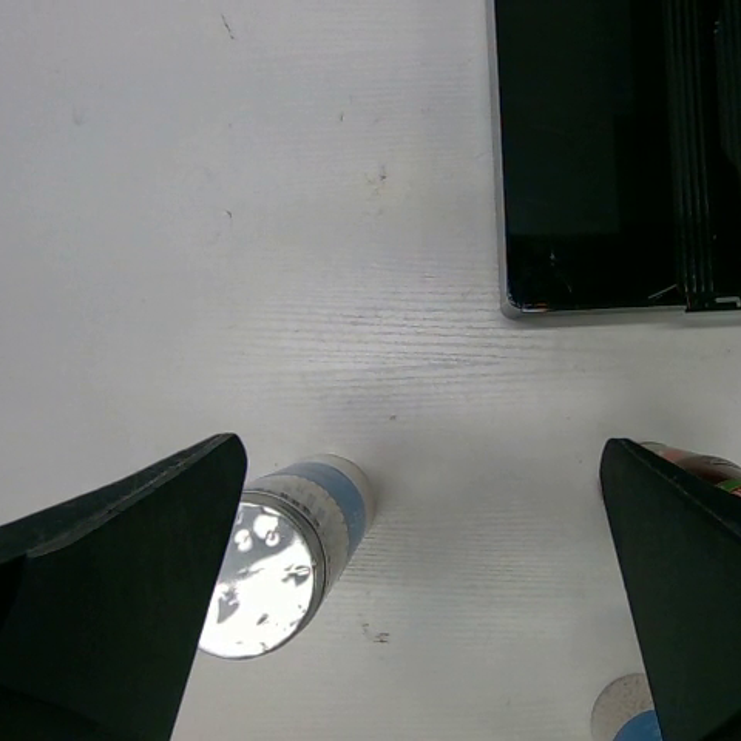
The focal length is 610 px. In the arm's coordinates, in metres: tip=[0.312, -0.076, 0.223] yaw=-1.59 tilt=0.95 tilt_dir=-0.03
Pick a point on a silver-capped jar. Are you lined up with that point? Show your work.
Silver-capped jar: at (290, 541)
Spot straight below the gripper: (432, 432)
Error right in the picture ≈ -0.048 m
Error up in the picture ≈ -0.036 m
Picture right, in the arm's axes = (cos(yaw), sin(yaw)) = (cos(-1.59), sin(-1.59)) = (-0.019, -1.000)
Picture up, in the arm's axes = (-sin(yaw), cos(yaw)) = (1.000, -0.019)
Move = error right · picture right + error up · picture up = -0.048 · (-0.019, -1.000) + (-0.036) · (1.000, -0.019) = (-0.035, 0.049) m
Goal = tip + move = (0.312, -0.076) + (-0.035, 0.049) = (0.277, -0.027) m
Distance to move = √((-0.035)² + 0.049²) = 0.060 m
Lined up (within 0.02 m)? 0.060 ≥ 0.02, so no
